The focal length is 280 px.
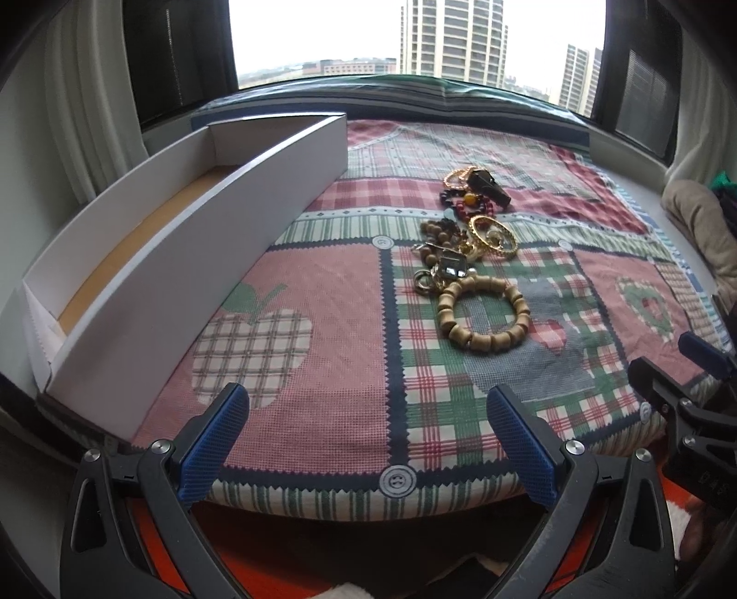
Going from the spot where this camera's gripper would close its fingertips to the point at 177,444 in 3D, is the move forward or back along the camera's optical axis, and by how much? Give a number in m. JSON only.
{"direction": "back", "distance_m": 0.066}

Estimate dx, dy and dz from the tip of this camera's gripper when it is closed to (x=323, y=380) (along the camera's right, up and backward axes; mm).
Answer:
(-31, -21, -73)

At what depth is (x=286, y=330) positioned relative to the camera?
0.770 feet

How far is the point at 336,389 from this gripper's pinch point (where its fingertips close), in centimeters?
7.6

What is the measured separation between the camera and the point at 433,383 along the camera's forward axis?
19.8cm

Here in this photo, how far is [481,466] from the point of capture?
0.156 metres

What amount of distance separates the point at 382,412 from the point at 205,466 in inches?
5.29

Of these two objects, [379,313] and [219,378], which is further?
[379,313]

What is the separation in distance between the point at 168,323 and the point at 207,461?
0.170 meters

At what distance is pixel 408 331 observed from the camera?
0.775 ft

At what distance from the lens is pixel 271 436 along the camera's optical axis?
0.174 m

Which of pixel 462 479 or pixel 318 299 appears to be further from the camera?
pixel 318 299

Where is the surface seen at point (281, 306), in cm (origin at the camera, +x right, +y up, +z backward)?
(-7.8, -0.1, -25.3)

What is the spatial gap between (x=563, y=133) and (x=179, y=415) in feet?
3.452

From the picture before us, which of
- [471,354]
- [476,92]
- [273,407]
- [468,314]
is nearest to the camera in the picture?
[273,407]

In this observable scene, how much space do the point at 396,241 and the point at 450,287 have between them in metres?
0.091

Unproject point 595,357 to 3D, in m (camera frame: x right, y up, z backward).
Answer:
(0.224, -0.051, -0.207)

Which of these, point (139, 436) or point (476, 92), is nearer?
point (139, 436)

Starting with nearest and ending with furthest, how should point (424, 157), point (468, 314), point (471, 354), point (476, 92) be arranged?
point (471, 354) → point (468, 314) → point (424, 157) → point (476, 92)

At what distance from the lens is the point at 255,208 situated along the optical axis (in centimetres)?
26.1

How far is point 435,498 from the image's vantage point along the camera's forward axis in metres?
0.150

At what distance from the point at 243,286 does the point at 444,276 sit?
0.653ft

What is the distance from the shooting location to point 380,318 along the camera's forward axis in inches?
9.61

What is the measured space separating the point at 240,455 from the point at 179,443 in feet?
0.397

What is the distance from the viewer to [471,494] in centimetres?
14.9

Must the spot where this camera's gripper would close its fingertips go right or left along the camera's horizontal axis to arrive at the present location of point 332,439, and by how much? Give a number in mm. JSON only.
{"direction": "left", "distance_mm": 22}

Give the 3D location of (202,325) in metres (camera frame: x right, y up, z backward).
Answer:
(-0.153, -0.019, -0.235)
